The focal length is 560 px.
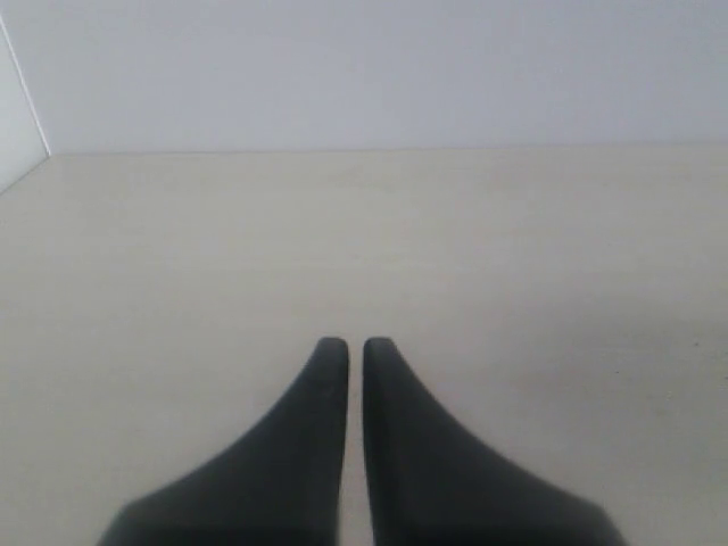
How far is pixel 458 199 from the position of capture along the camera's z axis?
573 millimetres

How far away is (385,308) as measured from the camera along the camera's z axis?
1.408 ft

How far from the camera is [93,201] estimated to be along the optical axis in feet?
2.002

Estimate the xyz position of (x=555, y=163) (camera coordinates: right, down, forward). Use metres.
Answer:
(0.219, -0.095, 0.635)

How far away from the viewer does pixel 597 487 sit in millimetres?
297

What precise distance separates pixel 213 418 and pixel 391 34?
0.445m

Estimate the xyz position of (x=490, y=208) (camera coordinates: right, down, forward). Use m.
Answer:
(0.128, -0.039, 0.554)

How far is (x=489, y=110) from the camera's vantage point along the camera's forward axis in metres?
0.655

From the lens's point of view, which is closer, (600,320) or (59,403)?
(59,403)

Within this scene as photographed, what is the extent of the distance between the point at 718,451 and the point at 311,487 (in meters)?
0.332

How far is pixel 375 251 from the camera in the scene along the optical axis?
49.7 centimetres

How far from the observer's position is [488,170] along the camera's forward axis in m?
0.629

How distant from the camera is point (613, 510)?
0.286 m

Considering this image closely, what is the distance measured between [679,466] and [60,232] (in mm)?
546

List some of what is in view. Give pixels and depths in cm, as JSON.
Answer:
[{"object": "white wall", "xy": [364, 68], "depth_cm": 63.4}, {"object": "pale table", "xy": [512, 284], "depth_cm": 44.7}]

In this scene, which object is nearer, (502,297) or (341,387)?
(341,387)

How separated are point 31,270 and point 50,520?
270 millimetres

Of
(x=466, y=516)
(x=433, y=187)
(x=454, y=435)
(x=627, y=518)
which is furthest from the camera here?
(x=433, y=187)
